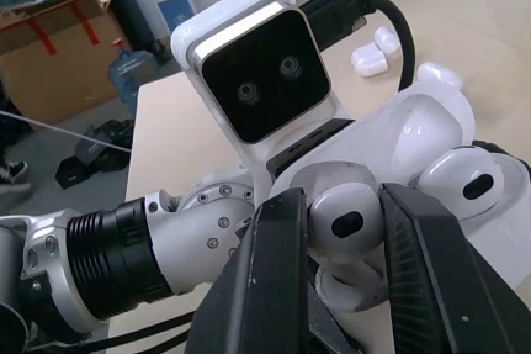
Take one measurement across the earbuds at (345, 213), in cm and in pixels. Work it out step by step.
Real size ≈ 1.7 cm
Edge pixels: (343, 184), (349, 262)
Apparent size = √((349 - 343)² + (262 - 184)²) = 78 px
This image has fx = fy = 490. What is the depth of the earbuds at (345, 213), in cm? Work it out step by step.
Distance = focal length · real size / apparent size = 490 · 1.7 / 78 = 10.7 cm
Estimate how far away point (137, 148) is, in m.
0.57
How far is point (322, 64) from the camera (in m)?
0.19
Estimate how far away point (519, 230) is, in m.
0.13
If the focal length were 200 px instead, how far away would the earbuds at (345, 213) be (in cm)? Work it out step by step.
Distance = focal length · real size / apparent size = 200 · 1.7 / 78 = 4.4 cm
